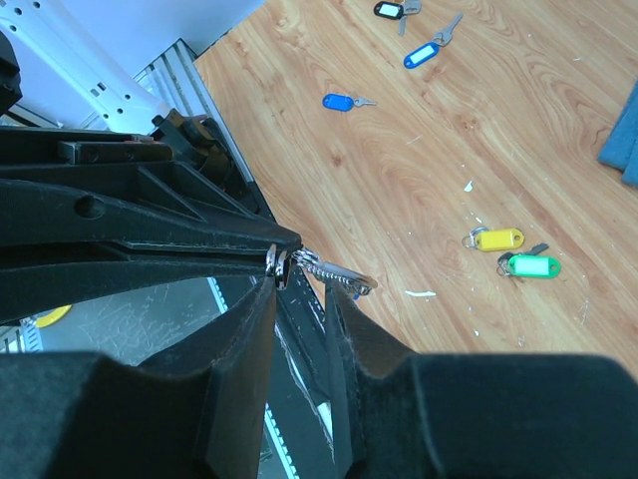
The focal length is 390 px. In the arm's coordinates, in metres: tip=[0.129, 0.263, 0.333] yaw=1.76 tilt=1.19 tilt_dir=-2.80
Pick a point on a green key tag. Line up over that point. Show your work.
Green key tag: pixel (523, 264)
Going straight down, the gripper lands at: (411, 333)
Error right in the picture ≈ 0.123 m
Error up in the picture ≈ 0.066 m
Picture right, in the arm's axes = (cos(yaw), sin(yaw)) = (cos(1.76), sin(1.76)) = (-0.188, 0.982)
Picture up, in the arm's axes = (-sin(yaw), cos(yaw)) = (-0.982, -0.188)
Move = error right × picture right + error up × picture up = 0.123 × (-0.188, 0.982) + 0.066 × (-0.982, -0.188) = (-0.088, 0.108) m
Goal = tip + move = (0.129, 0.263) + (-0.088, 0.108) = (0.041, 0.371) m
Distance to move = √((-0.088)² + 0.108²) = 0.139 m
Lined up already (within 0.02 m)? 0.139 ≥ 0.02, so no
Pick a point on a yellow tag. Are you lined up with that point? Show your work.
Yellow tag: pixel (492, 239)
Going straight down, the gripper lands at: (411, 333)
Error right in the picture ≈ 0.096 m
Error up in the picture ≈ 0.097 m
Picture right, in the arm's axes = (cos(yaw), sin(yaw)) = (cos(1.76), sin(1.76)) = (-0.188, 0.982)
Picture up, in the arm's axes = (-sin(yaw), cos(yaw)) = (-0.982, -0.188)
Move = error right × picture right + error up × picture up = 0.096 × (-0.188, 0.982) + 0.097 × (-0.982, -0.188) = (-0.113, 0.076) m
Goal = tip + move = (0.129, 0.263) + (-0.113, 0.076) = (0.016, 0.339) m
Distance to move = √((-0.113)² + 0.076²) = 0.136 m
Lined up (within 0.02 m)? 0.136 ≥ 0.02, so no
